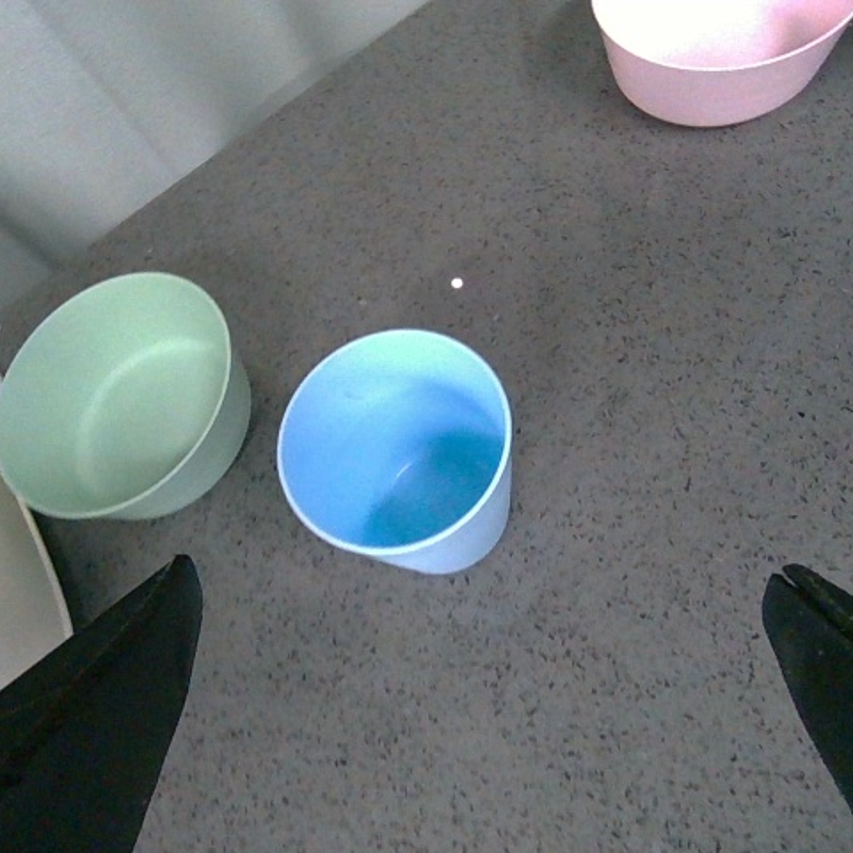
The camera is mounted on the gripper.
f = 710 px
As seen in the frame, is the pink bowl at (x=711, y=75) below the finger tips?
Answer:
No.
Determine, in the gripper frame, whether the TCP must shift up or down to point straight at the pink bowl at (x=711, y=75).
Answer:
Up.
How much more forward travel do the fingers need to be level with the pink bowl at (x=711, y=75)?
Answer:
About 10.3 inches.
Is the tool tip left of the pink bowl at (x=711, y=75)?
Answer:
yes
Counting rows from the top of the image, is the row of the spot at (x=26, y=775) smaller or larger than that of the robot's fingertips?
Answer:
Larger.
